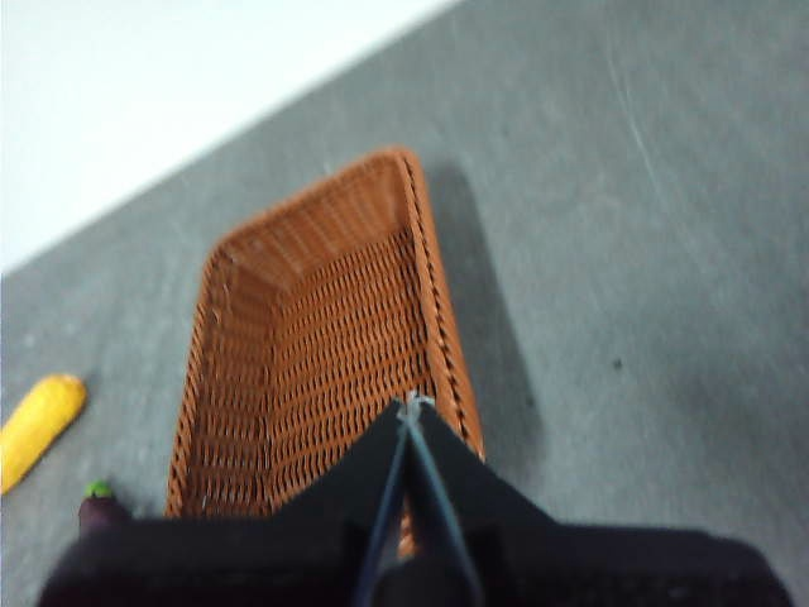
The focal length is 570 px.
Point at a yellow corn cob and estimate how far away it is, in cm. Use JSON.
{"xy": [52, 405], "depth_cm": 51.2}
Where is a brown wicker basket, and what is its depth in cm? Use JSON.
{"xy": [324, 319], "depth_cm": 42.8}
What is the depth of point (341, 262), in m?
0.452
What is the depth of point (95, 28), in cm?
60.5
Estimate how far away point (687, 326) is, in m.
0.305
